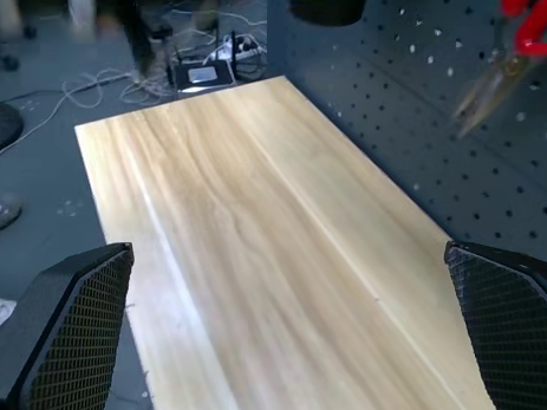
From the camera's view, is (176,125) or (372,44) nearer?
(372,44)

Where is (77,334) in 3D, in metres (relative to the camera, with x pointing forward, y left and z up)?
(0.071, 0.031, -0.021)

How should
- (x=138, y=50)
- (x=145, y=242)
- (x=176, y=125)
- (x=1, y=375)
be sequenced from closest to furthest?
(x=1, y=375) → (x=138, y=50) → (x=145, y=242) → (x=176, y=125)

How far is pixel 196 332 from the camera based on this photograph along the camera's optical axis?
369mm

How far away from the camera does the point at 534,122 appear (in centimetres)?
33.1

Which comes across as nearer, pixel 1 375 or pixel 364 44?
pixel 1 375

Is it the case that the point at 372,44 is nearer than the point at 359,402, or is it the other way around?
the point at 359,402

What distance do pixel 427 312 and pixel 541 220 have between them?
111 millimetres

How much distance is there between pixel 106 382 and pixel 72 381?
0.02 m

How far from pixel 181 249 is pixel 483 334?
0.37 metres

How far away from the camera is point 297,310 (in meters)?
0.39

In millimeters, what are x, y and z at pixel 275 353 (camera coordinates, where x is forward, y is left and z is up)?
(357, -2, -115)

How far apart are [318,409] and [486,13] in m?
0.30

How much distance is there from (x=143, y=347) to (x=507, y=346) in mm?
322

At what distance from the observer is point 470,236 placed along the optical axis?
42.6 centimetres

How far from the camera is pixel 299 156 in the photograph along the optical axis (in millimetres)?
549

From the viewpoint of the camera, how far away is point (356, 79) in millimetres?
522

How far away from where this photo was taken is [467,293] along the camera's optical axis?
0.10 meters

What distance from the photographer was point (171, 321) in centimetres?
37.7

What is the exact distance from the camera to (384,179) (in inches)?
20.34

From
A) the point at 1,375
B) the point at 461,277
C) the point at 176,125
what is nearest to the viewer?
the point at 1,375

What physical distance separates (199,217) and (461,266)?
0.39 meters

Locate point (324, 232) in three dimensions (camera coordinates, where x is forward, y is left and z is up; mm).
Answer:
(457, -49, -27)
